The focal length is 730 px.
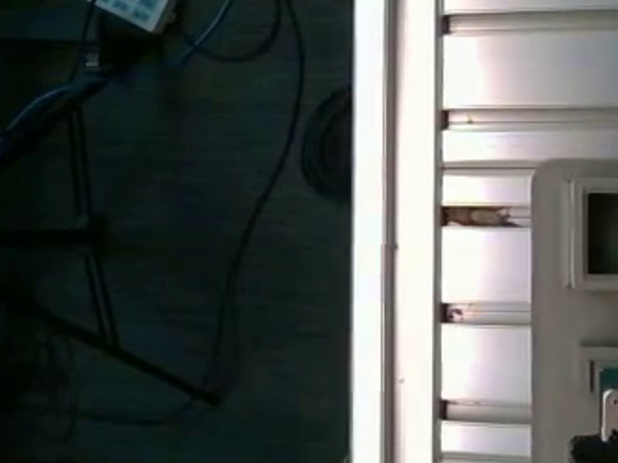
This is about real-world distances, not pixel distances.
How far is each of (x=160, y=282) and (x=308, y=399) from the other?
310 millimetres

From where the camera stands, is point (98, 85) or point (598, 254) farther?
point (98, 85)

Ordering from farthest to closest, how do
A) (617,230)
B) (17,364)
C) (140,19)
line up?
(17,364) → (140,19) → (617,230)

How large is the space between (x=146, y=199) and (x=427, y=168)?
100.3 centimetres

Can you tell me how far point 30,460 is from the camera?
1.326 metres

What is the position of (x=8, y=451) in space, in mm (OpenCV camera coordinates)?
(-507, 374, 1339)

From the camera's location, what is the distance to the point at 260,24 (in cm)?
118.3

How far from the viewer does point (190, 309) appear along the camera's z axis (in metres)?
1.228

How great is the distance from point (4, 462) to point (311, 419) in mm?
560

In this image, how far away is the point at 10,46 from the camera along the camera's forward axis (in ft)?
4.264

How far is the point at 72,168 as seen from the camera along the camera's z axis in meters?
1.284

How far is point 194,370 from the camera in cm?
122.8

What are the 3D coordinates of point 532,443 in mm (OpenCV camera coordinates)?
(87, 83, 280)

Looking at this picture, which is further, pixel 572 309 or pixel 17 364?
pixel 17 364

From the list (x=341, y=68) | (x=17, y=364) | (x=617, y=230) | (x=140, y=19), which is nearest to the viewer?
(x=617, y=230)

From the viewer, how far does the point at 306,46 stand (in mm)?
1159

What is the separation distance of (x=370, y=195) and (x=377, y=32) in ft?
0.224

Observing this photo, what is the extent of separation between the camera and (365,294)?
11.91 inches

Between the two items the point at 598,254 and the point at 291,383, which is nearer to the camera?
the point at 598,254

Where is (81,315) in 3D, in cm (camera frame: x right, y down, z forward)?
(-37.4, 13.8, 128.6)

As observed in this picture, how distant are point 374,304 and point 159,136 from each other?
0.994 meters

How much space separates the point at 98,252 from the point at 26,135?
10.60 inches

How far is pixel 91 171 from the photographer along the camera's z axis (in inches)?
50.31
